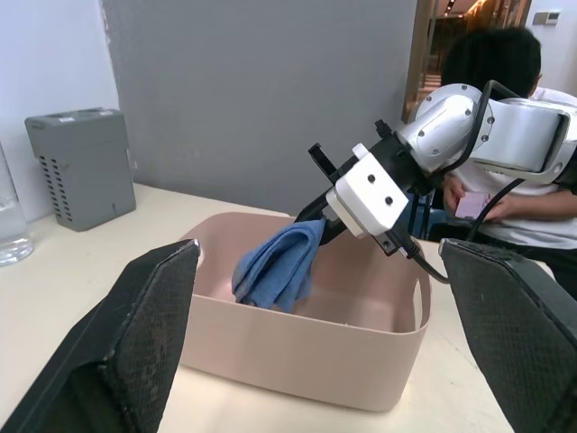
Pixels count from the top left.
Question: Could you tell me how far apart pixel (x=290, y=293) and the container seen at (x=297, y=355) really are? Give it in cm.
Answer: 5.7 cm or so.

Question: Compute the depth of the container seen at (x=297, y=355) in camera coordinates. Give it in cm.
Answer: Around 27.4 cm.

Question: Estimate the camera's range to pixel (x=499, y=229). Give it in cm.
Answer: Depth: 96.4 cm.

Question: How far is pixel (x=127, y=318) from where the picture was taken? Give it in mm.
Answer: 62 mm or so.

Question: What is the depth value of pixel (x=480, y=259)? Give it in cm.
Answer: Pixel (x=480, y=259) sits about 8.1 cm away.

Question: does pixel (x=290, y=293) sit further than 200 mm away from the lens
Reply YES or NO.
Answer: YES.

